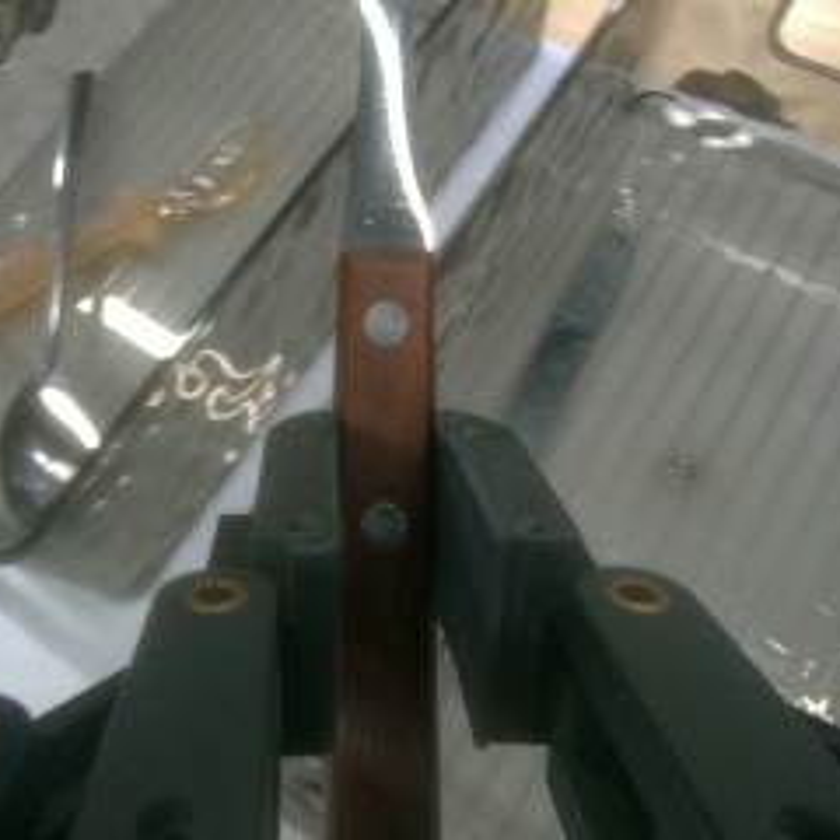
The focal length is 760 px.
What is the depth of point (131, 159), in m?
0.291
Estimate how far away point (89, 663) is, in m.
0.227
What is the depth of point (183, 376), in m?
0.179
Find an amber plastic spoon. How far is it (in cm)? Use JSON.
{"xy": [103, 239], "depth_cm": 26.8}
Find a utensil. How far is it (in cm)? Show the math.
Location: (383, 376)
Endpoints: (337, 420), (432, 420)
Apparent size = 432 - 337 = 95 px
True size ≈ 1.1 cm
Depth = focal length * true size / apparent size = 760 * 1.1 / 95 = 8.8 cm
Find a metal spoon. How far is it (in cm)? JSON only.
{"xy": [50, 397], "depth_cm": 25.8}
